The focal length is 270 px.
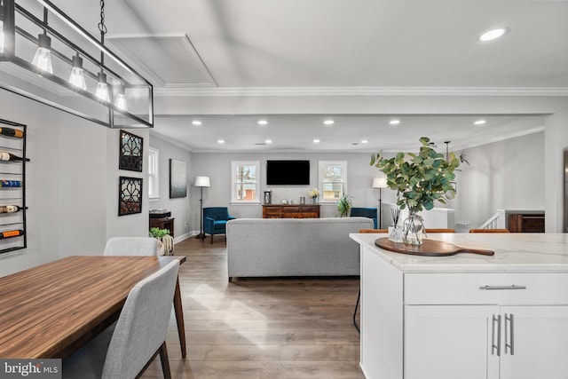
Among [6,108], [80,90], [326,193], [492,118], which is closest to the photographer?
[80,90]

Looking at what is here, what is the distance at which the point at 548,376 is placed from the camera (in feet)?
4.18

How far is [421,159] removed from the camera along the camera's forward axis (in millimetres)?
1443

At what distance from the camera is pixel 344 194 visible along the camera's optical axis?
26.1ft

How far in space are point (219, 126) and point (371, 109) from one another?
110 inches

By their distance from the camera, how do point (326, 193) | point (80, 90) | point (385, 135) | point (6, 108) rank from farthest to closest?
point (326, 193), point (385, 135), point (6, 108), point (80, 90)

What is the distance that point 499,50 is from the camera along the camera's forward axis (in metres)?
2.38

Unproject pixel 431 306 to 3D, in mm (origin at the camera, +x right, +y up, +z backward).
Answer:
(683, -542, -1248)

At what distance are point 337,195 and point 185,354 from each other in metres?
6.50

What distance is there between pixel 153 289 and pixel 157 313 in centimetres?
21

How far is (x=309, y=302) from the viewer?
3.01 metres

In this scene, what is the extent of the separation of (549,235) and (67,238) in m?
4.73

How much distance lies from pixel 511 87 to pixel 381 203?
16.9ft

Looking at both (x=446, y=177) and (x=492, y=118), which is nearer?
(x=446, y=177)

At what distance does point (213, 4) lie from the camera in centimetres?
180

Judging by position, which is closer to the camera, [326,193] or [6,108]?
[6,108]

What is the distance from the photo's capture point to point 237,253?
12.1 feet

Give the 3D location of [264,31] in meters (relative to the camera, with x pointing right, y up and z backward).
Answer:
(-0.15, 1.22, -2.09)

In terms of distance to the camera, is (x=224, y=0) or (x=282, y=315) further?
(x=282, y=315)

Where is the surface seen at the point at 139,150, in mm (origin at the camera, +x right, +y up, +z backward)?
(-2065, 559, -3863)

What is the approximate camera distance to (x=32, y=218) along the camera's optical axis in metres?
2.86

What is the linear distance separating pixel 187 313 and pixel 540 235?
10.4 feet

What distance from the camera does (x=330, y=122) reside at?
463 centimetres
